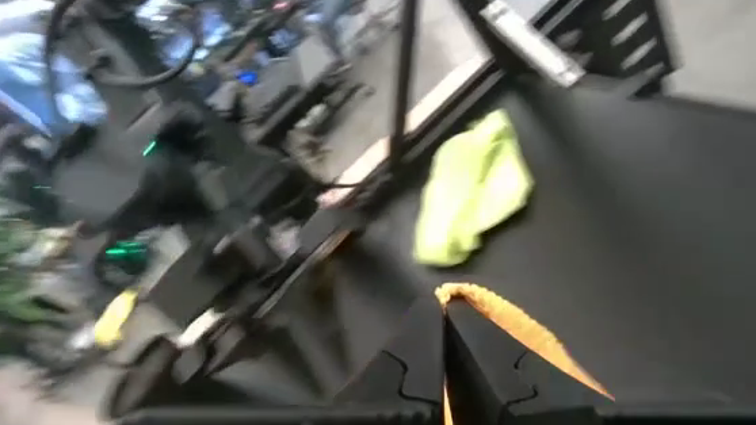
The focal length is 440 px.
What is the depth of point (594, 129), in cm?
44.8
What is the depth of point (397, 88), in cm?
59.2
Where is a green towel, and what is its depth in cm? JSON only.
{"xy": [481, 182], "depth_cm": 47.1}
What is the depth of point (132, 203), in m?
0.271
